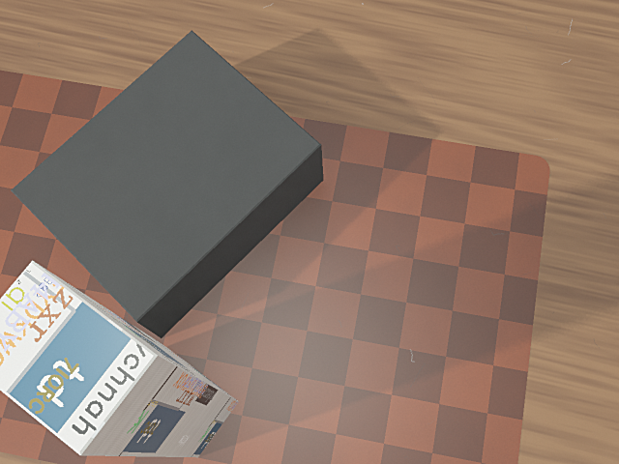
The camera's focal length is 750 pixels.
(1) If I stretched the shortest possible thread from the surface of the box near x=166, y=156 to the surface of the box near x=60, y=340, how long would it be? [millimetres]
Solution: 5 mm
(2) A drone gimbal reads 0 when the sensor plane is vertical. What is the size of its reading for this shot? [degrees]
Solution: 73°
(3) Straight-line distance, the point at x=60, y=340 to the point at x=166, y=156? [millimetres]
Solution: 188 mm
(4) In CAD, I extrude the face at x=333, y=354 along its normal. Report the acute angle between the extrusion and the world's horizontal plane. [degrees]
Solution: 90°
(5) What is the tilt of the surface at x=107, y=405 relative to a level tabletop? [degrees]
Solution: 1°
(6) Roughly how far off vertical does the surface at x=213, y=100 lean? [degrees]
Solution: 90°
